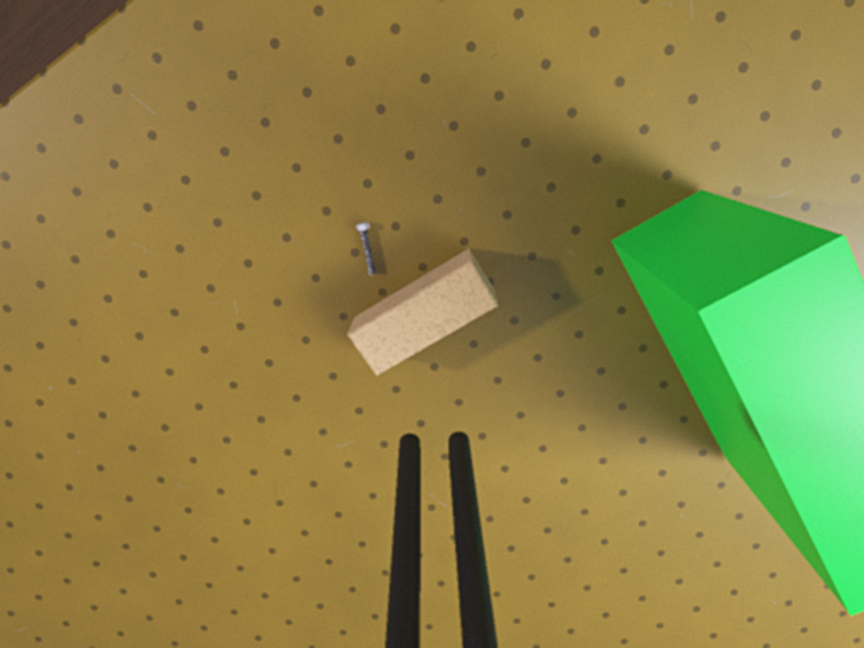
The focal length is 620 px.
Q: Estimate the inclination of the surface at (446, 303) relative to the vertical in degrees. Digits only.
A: 90
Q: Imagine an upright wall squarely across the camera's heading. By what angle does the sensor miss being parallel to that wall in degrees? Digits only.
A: 71
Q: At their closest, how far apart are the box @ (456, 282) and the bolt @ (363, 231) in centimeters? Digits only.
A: 1.2
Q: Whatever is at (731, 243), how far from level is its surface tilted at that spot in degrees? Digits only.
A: 90
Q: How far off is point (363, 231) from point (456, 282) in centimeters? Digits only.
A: 4.6
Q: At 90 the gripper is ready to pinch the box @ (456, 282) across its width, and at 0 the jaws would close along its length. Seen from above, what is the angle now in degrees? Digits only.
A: 30
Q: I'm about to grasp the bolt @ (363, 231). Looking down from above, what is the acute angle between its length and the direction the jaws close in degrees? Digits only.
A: 82
